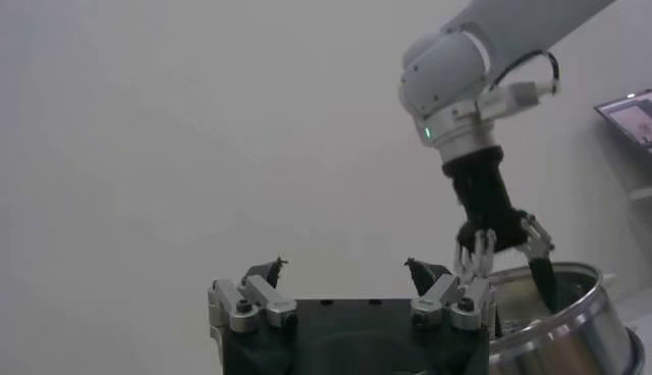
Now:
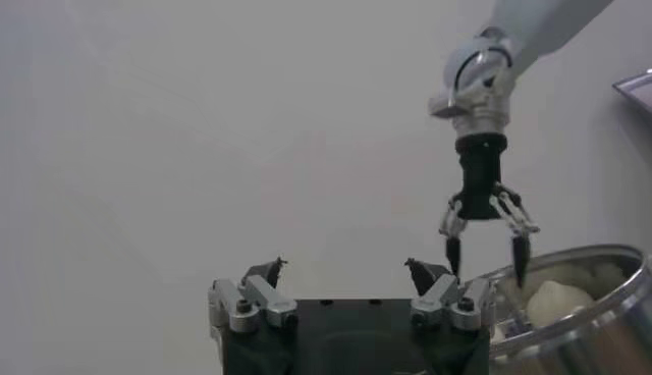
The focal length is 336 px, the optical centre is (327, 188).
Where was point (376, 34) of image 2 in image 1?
[371, 42]
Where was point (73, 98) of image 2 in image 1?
[65, 85]
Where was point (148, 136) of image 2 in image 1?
[139, 128]
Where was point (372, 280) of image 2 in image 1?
[353, 283]
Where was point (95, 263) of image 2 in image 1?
[78, 252]
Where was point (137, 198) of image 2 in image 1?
[124, 189]
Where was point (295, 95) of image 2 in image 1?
[289, 97]
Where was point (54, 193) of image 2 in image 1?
[40, 179]
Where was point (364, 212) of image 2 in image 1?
[349, 216]
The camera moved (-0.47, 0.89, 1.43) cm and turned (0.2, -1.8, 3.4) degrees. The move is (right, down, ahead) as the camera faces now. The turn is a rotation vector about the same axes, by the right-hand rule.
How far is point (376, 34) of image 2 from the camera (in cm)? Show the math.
Match in image 1: (371, 42)
Lens distortion: small
Without the rotation = (371, 42) rotated by (-0.2, 1.8, -3.4) degrees = (373, 40)
Shift in y = 40 - 34 = 6 px, too small to triangulate
Depth by eye ≈ 82.2 cm
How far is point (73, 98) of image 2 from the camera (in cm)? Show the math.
Match in image 1: (65, 85)
Lens distortion: small
Without the rotation = (65, 85) rotated by (-0.2, 1.8, -3.4) degrees = (76, 104)
Shift in y = 104 - 98 = 6 px, too small to triangulate
Depth by eye ≈ 69.3 cm
